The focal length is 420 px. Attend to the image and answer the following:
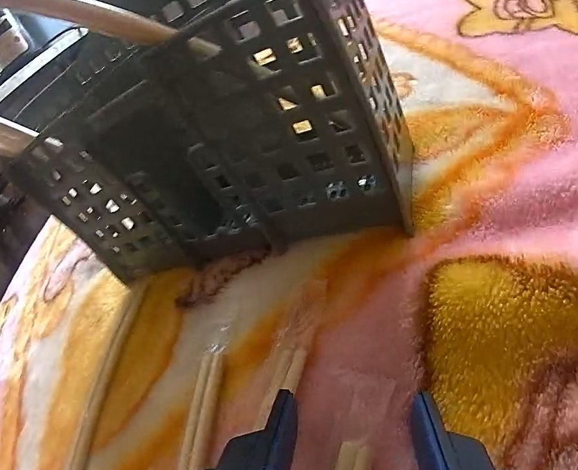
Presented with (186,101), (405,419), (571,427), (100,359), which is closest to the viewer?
(571,427)

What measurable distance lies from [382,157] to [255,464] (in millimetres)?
104

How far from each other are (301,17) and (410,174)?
9.1cm

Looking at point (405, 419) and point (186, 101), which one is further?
point (186, 101)

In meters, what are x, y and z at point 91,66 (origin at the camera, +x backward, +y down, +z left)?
(-0.207, -0.100, 0.116)

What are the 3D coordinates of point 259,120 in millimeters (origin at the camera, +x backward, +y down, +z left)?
(-139, -40, 11)

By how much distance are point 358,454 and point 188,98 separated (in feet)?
0.418

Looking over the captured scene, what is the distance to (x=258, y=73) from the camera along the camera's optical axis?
0.124m

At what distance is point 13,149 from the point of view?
0.170 m

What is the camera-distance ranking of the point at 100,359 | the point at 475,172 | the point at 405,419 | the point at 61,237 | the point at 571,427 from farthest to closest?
the point at 61,237, the point at 100,359, the point at 475,172, the point at 405,419, the point at 571,427

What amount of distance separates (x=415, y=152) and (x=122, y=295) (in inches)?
7.20

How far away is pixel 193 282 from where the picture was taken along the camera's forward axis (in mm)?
202

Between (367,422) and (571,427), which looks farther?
(367,422)

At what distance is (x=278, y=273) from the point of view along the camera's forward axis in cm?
17.5

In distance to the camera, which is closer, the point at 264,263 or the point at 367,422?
the point at 367,422

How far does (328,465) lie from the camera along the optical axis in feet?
0.359

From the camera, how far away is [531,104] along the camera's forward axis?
7.08 inches

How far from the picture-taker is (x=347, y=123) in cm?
13.2

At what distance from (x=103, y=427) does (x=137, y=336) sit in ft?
0.163

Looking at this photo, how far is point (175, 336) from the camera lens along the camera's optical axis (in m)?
0.183

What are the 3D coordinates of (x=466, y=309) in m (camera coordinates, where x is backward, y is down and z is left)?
(-0.118, 0.022, -0.055)

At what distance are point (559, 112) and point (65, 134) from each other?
0.226 metres

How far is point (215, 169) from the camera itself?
0.523 ft
